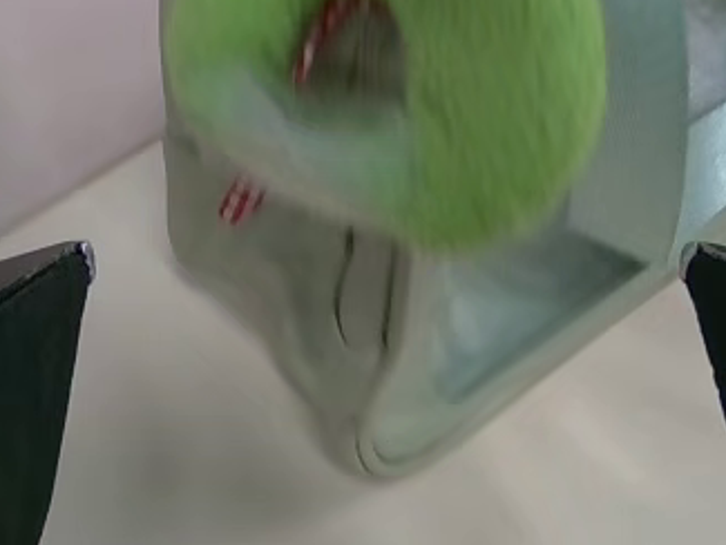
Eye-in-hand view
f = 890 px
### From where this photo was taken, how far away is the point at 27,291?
0.081 metres

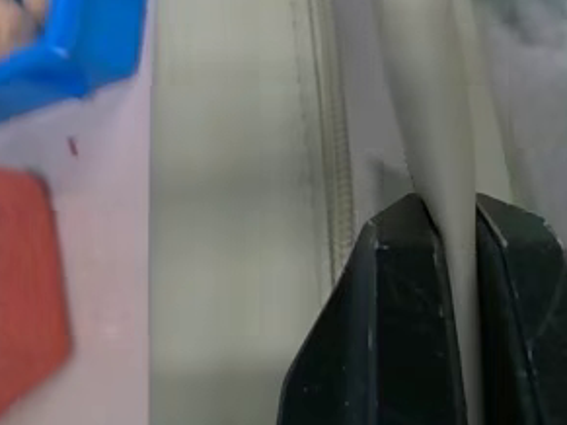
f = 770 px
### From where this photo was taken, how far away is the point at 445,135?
0.081 metres

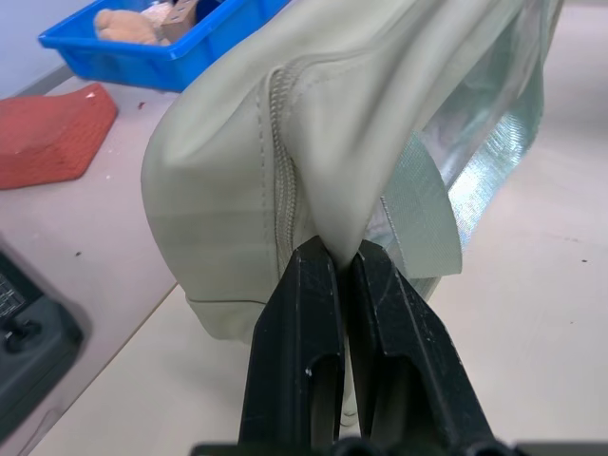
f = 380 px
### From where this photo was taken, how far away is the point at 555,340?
0.193 metres

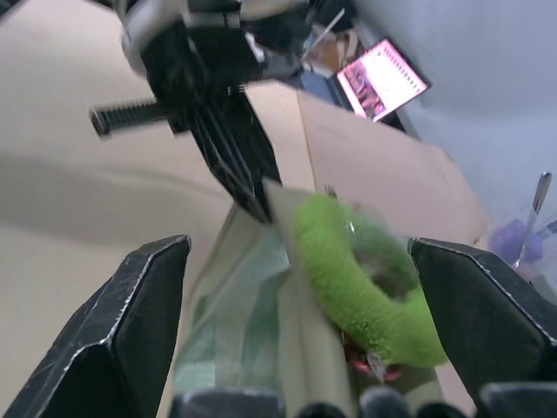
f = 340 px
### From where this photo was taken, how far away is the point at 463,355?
0.078 metres

